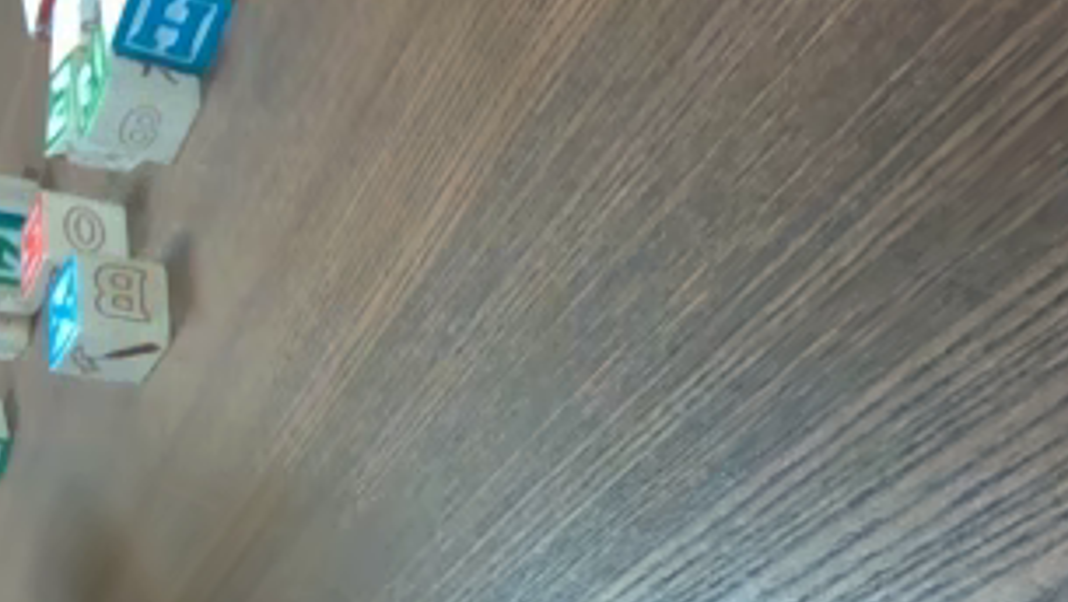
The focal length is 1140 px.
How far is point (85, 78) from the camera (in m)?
0.36
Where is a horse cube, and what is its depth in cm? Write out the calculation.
Location: (103, 309)
Endpoints: (49, 314), (168, 324)
Apparent size = sqrt((168 - 49)**2 + (324 - 314)**2) = 119 px
Real size ~ 3.7 cm
Depth = focal length * real size / apparent size = 1140 * 3.7 / 119 = 35.4 cm
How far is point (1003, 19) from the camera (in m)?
0.13
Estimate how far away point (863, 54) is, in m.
0.15
